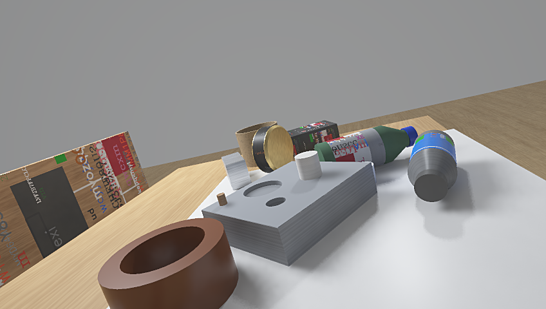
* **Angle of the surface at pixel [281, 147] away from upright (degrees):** 0
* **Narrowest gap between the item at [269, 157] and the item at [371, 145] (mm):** 84
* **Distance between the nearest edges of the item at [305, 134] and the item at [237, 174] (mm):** 108
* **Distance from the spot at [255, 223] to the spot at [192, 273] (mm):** 81
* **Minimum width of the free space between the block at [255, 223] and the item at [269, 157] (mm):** 71
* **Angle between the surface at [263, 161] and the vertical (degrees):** 11
